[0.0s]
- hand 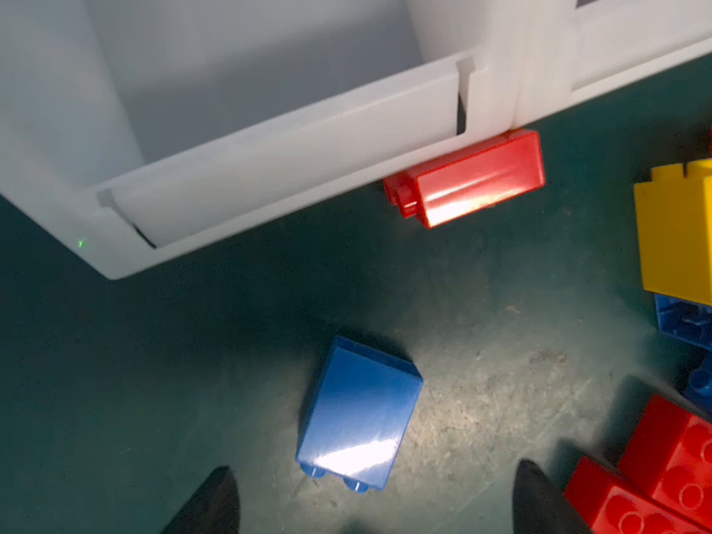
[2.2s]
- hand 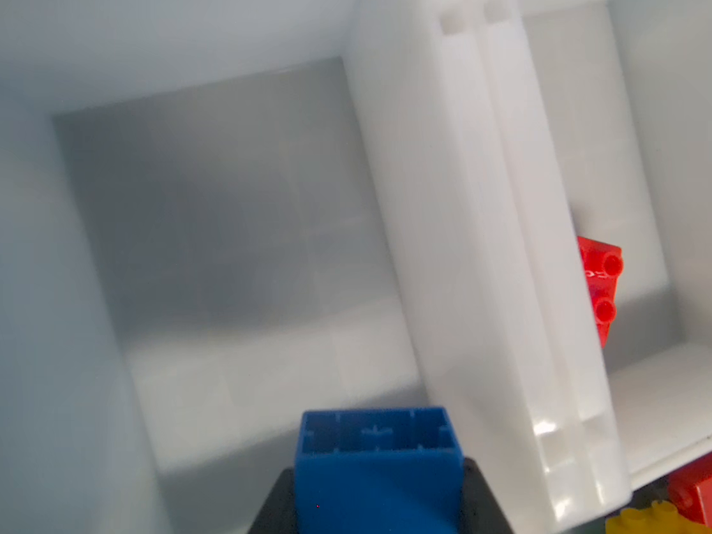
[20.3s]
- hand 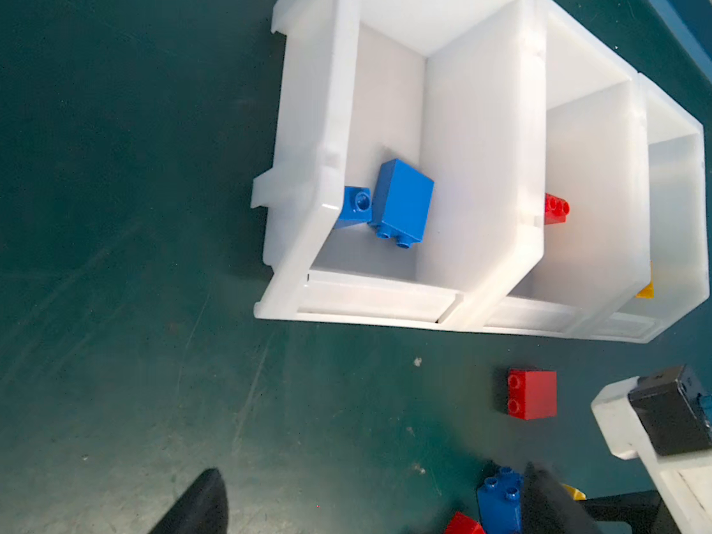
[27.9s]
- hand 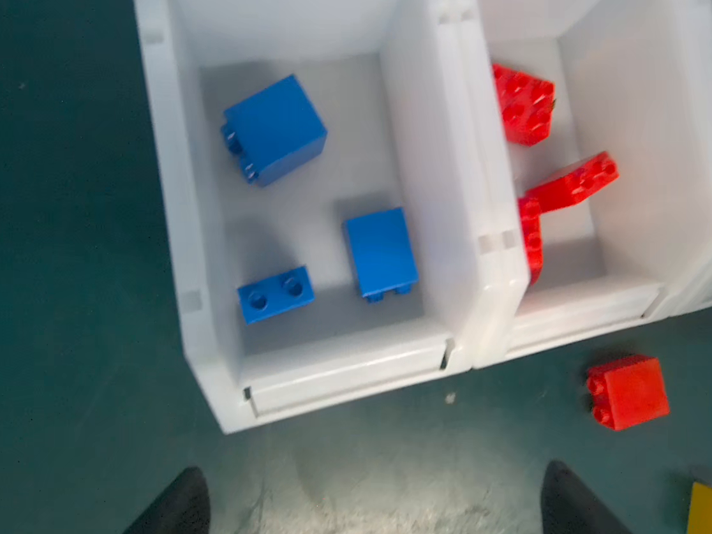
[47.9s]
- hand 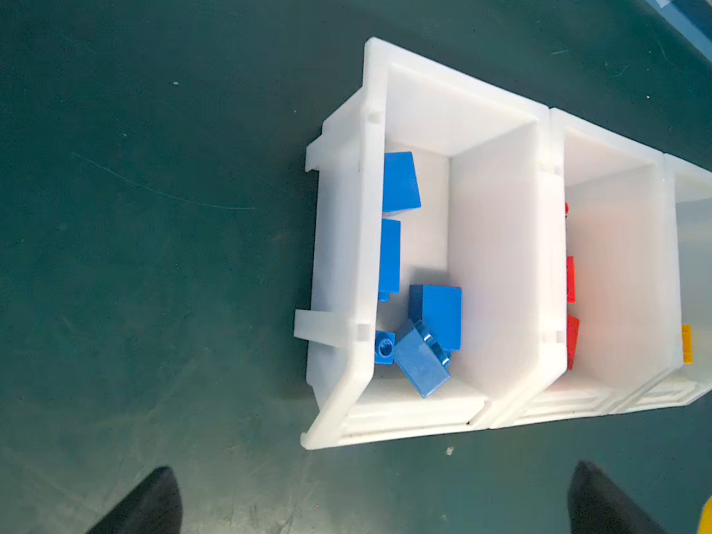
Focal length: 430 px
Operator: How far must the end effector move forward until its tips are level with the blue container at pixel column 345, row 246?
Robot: 0.109 m
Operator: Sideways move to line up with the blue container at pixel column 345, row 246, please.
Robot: left: 0.011 m
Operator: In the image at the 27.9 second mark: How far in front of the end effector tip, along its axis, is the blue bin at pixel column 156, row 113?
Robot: 0.088 m
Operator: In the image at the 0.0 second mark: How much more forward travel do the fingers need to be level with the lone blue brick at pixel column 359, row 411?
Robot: 0.039 m
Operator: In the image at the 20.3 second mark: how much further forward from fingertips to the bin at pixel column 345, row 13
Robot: 0.117 m
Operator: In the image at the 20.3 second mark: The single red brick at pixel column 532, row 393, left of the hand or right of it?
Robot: right
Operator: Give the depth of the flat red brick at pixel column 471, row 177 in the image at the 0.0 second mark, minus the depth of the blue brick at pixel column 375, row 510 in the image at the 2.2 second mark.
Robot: 0.043 m
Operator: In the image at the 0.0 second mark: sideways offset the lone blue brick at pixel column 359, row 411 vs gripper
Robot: left: 0.003 m
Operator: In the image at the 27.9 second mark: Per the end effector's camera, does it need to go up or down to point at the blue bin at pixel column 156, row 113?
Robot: up
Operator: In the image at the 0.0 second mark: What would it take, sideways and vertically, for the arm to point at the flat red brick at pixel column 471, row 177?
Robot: right: 0.029 m; up: 0.044 m
